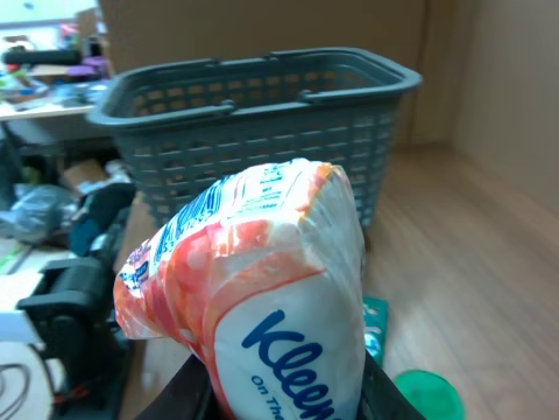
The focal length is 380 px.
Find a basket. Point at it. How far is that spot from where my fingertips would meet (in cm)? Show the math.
Where the fingertips would meet: at (283, 347), depth ≈ 9.5 cm
Basket: at (206, 118), depth ≈ 44.4 cm
Forward = object depth - fingertip depth = 44.4 - 9.5 = 34.9 cm
Right of the fingertips ≈ -9.1 cm
Down from the fingertips ≈ -14.1 cm
Distance = √(forward² + right² + down²) = √(34.9² + (-9.1)² + (-14.1)²) = 38.7 cm
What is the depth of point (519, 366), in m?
0.45
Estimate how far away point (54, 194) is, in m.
2.21
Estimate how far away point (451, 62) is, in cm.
90.1
